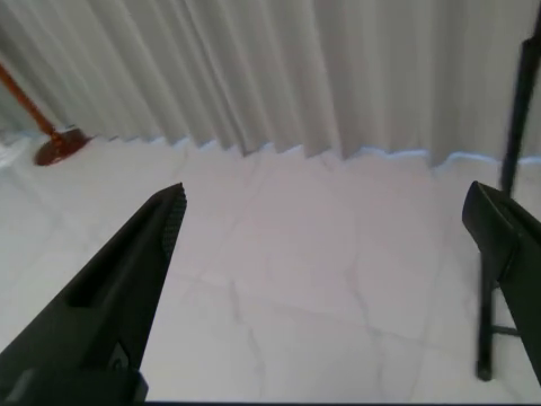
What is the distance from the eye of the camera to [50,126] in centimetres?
245.7

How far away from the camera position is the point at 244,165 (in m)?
1.847

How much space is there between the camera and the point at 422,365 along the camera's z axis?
93.4 centimetres

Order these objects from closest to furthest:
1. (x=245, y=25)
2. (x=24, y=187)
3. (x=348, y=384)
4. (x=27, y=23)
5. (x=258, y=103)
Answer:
(x=348, y=384)
(x=245, y=25)
(x=258, y=103)
(x=27, y=23)
(x=24, y=187)

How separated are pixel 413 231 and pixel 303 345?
547 millimetres

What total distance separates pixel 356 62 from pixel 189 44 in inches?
27.57

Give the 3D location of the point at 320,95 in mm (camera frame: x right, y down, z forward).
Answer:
(210, -442, 1494)

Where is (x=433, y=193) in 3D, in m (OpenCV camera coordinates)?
(0.624, -0.036, 1.353)

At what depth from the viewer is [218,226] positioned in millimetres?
1573

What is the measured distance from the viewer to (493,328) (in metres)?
0.916

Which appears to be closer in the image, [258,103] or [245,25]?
[245,25]

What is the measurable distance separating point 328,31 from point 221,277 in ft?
3.186

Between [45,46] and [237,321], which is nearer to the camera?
[237,321]

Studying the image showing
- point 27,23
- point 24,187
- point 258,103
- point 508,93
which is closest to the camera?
point 508,93

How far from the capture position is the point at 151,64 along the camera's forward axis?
5.641 ft

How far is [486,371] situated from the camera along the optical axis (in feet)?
2.804

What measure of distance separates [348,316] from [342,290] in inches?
3.76

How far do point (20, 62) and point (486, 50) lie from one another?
244.7cm

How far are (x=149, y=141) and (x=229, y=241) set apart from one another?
1.140 meters

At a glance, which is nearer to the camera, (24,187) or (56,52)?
(56,52)

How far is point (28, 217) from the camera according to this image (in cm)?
203.6

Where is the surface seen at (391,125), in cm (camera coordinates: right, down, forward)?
(50.4, -31.9, 148.2)

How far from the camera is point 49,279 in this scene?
1.602m
